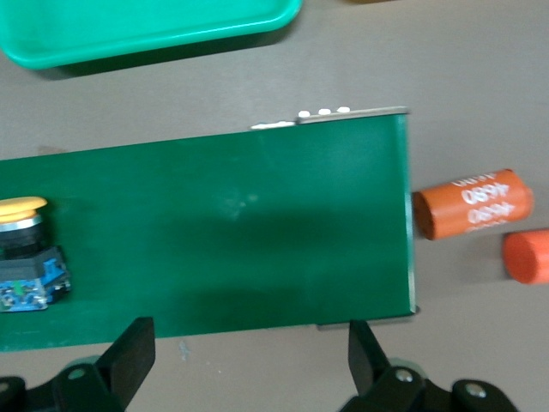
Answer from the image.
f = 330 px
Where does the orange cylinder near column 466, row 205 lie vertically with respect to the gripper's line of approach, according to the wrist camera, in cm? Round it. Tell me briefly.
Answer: Roughly 5 centimetres up.
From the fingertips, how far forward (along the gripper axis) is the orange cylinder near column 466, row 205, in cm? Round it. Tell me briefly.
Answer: 11 centimetres in the pointing direction.
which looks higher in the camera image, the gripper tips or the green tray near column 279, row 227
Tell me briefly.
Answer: In the camera image, the green tray near column 279, row 227 appears higher than the gripper tips.
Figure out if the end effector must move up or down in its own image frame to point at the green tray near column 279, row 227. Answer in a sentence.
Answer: It's up.
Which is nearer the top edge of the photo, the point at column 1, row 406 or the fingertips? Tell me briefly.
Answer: The fingertips are nearer the top of the photo than the point at column 1, row 406.
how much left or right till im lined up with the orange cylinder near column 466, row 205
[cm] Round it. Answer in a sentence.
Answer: My estimate is 17 centimetres to the right.
